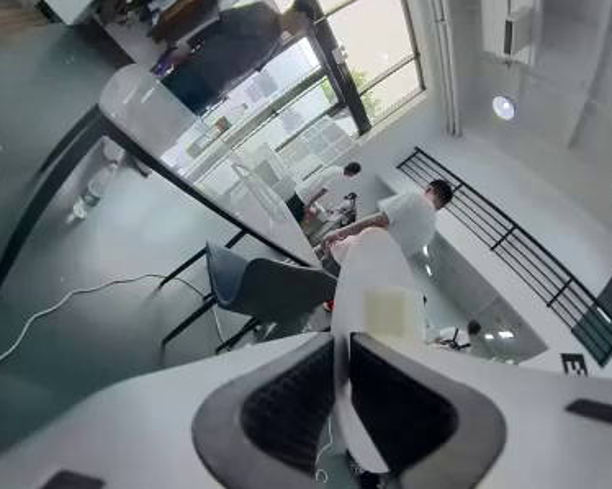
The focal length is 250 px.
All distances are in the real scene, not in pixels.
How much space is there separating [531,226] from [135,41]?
276.51 inches

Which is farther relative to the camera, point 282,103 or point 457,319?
point 457,319

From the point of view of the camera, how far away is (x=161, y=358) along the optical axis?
1.002 meters

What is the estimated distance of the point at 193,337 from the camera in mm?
1260

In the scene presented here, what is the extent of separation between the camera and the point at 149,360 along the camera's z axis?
947mm

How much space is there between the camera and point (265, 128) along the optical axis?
4092mm

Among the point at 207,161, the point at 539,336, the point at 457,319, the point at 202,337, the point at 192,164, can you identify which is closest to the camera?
the point at 192,164

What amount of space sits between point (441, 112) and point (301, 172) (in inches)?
163.16

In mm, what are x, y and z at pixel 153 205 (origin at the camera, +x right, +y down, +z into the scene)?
(-1095, -252, 1635)

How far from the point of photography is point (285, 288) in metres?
0.952

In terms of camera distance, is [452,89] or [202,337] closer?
[202,337]

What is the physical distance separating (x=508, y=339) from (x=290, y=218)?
20.364 feet

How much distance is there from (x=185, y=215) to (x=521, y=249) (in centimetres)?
540.0

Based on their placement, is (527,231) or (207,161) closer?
(207,161)

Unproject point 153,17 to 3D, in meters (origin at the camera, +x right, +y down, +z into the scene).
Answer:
(-1.716, -2.285, 1.770)

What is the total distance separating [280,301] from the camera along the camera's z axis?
1012mm

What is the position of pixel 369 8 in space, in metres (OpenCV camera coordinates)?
(0.990, -4.092, 3.057)

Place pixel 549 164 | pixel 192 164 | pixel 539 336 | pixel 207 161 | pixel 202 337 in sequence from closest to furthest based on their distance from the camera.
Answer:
pixel 192 164 < pixel 207 161 < pixel 202 337 < pixel 539 336 < pixel 549 164

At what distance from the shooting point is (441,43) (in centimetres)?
335.6

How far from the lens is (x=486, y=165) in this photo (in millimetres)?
4547

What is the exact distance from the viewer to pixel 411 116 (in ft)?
15.772

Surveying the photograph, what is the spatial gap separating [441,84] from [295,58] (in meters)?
3.408

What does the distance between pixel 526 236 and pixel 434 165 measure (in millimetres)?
2658
